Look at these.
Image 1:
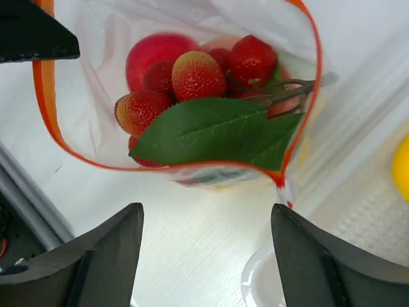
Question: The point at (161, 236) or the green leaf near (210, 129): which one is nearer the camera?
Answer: Between the point at (161, 236) and the green leaf near (210, 129), the one that comes first in depth is the green leaf near (210, 129).

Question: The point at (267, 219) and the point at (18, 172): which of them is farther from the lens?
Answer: Depth comparison of the point at (267, 219) and the point at (18, 172): the farther is the point at (18, 172).

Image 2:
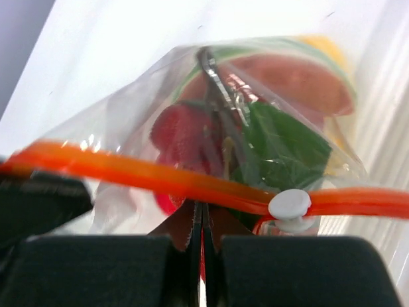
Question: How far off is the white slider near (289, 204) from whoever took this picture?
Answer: The camera is separated from the white slider near (289, 204) by 11.1 centimeters.

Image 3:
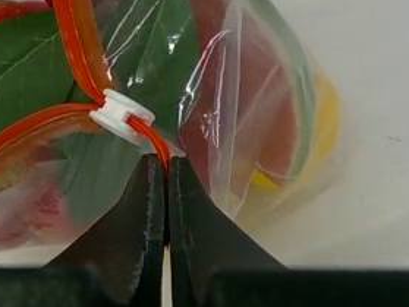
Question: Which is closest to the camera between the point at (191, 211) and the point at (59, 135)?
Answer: In the depth comparison of the point at (191, 211) and the point at (59, 135), the closer one is the point at (191, 211).

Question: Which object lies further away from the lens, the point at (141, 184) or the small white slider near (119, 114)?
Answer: Of the point at (141, 184) and the small white slider near (119, 114), the one sitting further away is the small white slider near (119, 114).

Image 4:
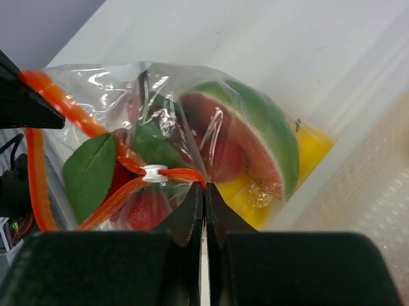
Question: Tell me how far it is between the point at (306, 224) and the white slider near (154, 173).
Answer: The estimated distance from the white slider near (154, 173) to the point at (306, 224) is 13.5 centimeters.

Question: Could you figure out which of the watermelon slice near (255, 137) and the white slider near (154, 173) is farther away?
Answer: Out of the watermelon slice near (255, 137) and the white slider near (154, 173), the one further from the camera is the watermelon slice.

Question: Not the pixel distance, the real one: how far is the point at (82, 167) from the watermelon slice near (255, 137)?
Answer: The actual distance between the point at (82, 167) and the watermelon slice near (255, 137) is close to 12.3 centimeters.

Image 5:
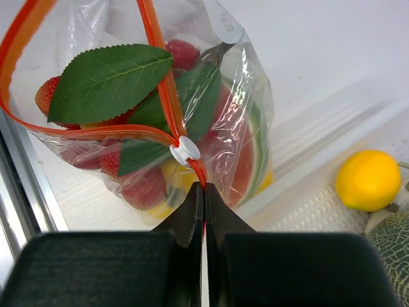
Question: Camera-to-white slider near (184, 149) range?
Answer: The camera sees the white slider near (184, 149) at a depth of 13.2 centimeters.

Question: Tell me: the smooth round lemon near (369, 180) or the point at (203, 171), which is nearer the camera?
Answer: Comparing the smooth round lemon near (369, 180) and the point at (203, 171), the smaller distance from the camera belongs to the point at (203, 171).

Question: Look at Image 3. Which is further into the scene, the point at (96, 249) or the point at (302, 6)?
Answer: In terms of distance to the camera, between the point at (96, 249) and the point at (302, 6) the larger belongs to the point at (302, 6).

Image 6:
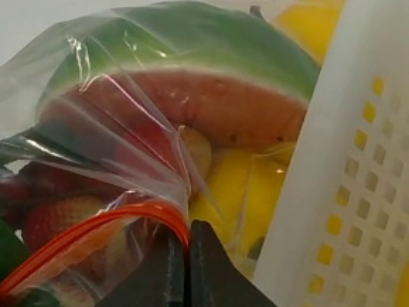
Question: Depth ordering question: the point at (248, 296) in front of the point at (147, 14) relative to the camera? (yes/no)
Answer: Yes

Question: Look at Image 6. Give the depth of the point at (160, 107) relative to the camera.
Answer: The point at (160, 107) is at a depth of 18.8 centimeters.

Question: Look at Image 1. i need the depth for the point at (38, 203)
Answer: The photo places the point at (38, 203) at a depth of 47.6 centimeters.

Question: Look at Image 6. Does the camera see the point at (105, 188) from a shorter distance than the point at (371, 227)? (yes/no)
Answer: Yes

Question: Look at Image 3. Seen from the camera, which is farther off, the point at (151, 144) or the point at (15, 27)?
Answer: As for the point at (151, 144) and the point at (15, 27), the farther away is the point at (15, 27).

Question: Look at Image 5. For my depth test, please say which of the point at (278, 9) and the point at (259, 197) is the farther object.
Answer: Between the point at (278, 9) and the point at (259, 197), the more distant from the lens is the point at (278, 9).

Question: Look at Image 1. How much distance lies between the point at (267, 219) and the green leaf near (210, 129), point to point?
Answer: The point at (267, 219) and the green leaf near (210, 129) are 25.0 centimeters apart.

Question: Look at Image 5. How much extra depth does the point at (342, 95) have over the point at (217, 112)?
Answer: Subtracting the depth of the point at (217, 112) from that of the point at (342, 95) gives 24.7 centimeters.

